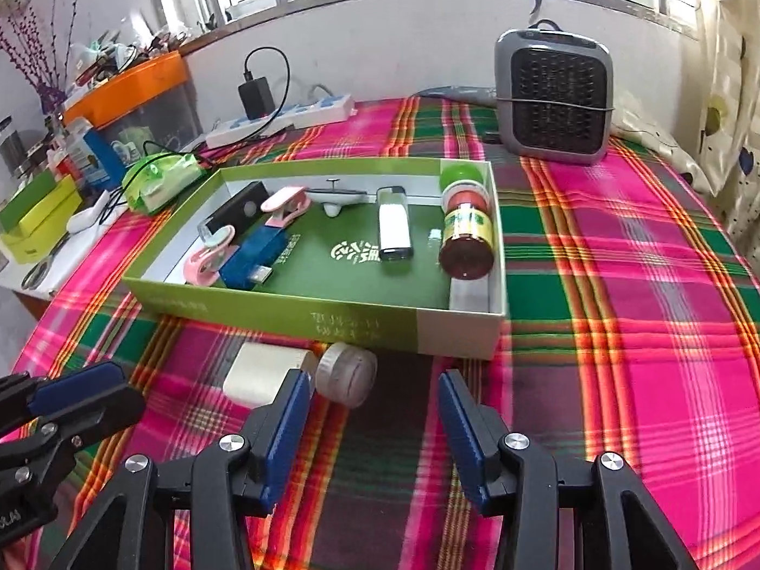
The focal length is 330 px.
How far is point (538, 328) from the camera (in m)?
0.158
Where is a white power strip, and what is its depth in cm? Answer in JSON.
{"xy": [335, 109], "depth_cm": 42.4}
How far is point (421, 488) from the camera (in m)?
0.118
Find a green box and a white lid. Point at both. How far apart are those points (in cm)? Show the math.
Green box: at (464, 330), depth ≈ 13.8 cm
White lid: at (347, 369), depth ≈ 13.5 cm
Difference in the image plane ≈ 5.2 cm
Depth difference = 13.8 - 13.5 = 0.3 cm
Total distance = √(difference in the image plane² + depth difference²) = √(5.2² + 0.3²) = 5.2 cm
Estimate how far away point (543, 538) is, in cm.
4.4
